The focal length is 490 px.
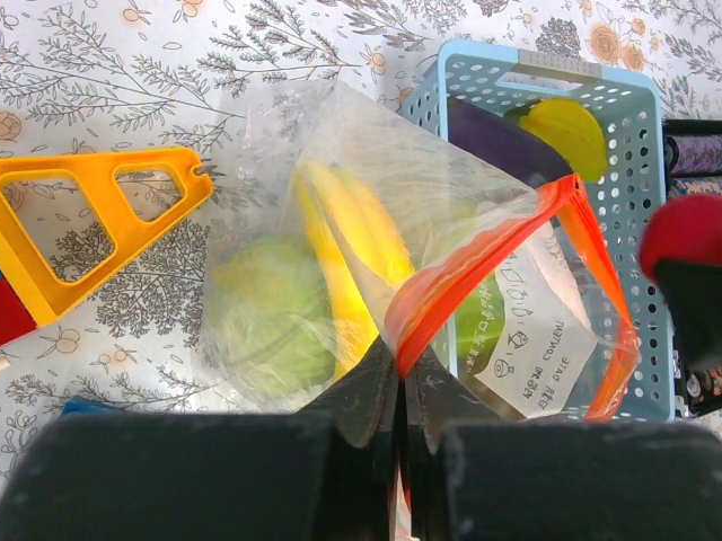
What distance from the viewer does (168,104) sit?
340mm

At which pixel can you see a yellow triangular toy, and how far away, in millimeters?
[75,227], 320 millimeters

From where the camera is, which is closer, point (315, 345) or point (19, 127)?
point (315, 345)

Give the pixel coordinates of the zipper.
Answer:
(493, 254)

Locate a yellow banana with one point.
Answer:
(353, 237)

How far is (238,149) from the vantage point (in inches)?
13.92

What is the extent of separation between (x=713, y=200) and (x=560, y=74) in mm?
142

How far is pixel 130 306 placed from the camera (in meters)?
0.328

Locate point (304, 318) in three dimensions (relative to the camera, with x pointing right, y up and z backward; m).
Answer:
(-0.032, -0.027, -0.282)

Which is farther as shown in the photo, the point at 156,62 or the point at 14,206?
the point at 156,62

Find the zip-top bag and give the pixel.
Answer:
(301, 158)

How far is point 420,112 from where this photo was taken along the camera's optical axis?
353 mm

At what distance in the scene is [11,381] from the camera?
1.008 ft

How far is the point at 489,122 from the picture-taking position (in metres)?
0.356

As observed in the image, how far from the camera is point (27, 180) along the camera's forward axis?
0.313 metres

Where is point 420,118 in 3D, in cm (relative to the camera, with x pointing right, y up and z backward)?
(4.4, 11.2, -35.6)

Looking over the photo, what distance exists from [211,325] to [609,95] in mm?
362

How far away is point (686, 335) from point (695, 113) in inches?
14.78

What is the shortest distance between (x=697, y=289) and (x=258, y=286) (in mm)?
266

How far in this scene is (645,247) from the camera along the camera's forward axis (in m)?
0.313

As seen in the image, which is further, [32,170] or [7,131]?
[7,131]
